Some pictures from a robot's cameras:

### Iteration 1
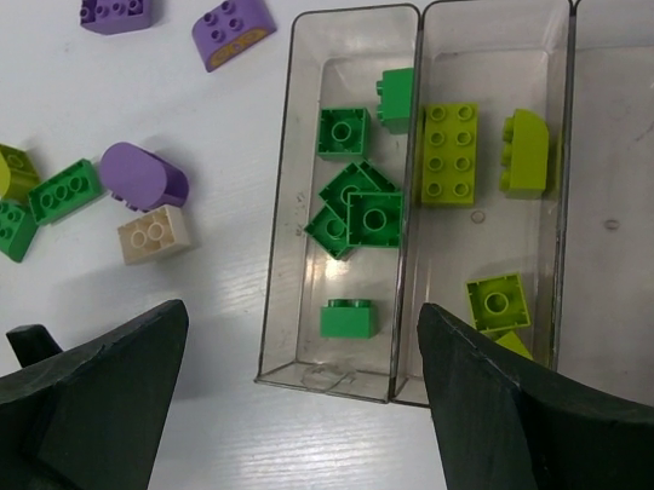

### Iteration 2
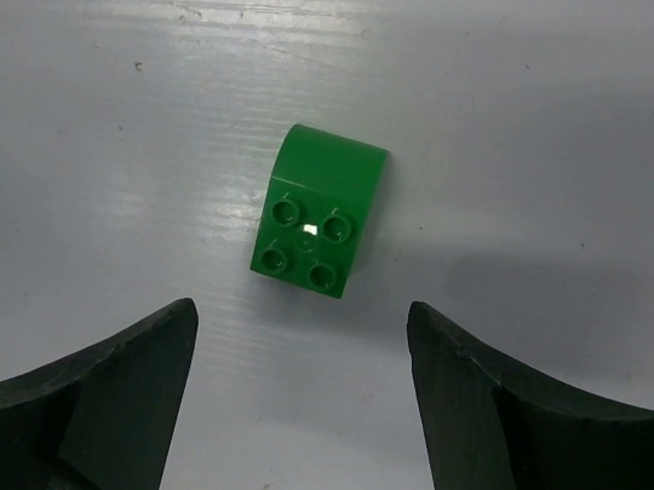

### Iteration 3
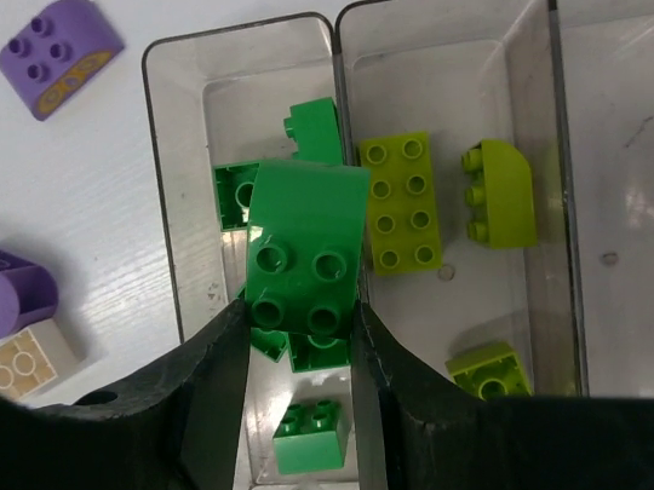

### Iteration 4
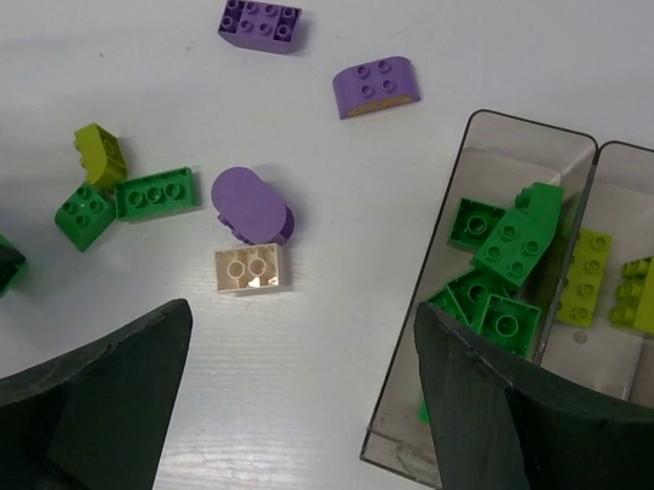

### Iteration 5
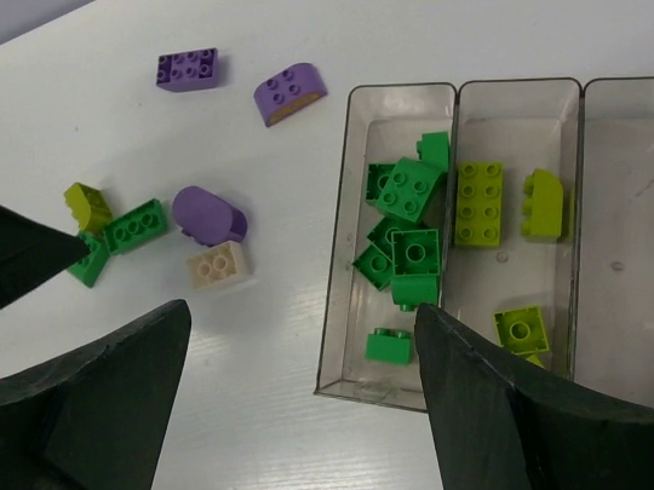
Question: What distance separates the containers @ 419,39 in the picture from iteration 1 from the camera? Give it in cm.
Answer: 27cm

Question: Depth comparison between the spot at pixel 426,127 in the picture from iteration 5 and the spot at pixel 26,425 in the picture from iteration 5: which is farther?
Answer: the spot at pixel 426,127 in the picture from iteration 5

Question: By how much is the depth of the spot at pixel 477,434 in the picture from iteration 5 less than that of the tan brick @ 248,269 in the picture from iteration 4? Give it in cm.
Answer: 25cm

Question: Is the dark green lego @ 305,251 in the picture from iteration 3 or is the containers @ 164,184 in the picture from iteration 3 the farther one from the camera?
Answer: the containers

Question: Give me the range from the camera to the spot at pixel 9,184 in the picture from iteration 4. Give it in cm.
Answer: 40cm

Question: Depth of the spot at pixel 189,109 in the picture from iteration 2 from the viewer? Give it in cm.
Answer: 16cm

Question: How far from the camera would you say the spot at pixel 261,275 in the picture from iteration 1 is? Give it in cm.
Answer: 35cm

